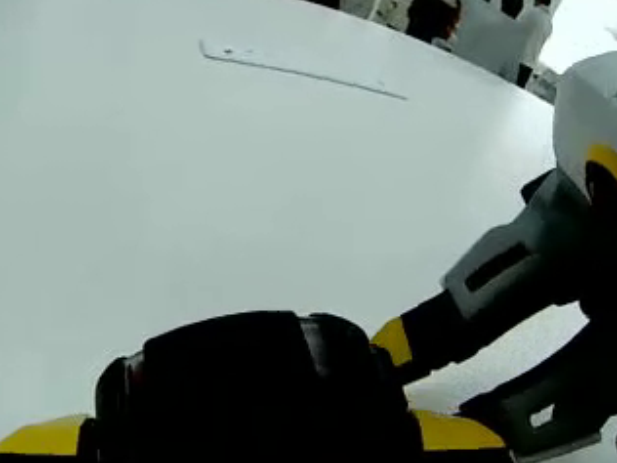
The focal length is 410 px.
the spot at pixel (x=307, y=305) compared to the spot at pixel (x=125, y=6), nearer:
The spot at pixel (x=307, y=305)
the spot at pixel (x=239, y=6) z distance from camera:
63 centimeters
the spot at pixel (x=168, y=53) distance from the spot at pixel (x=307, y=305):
32 centimeters
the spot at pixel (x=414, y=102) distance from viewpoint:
52 centimeters
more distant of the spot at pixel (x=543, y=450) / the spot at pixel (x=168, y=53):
The spot at pixel (x=168, y=53)
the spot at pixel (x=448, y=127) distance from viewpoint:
49 centimeters
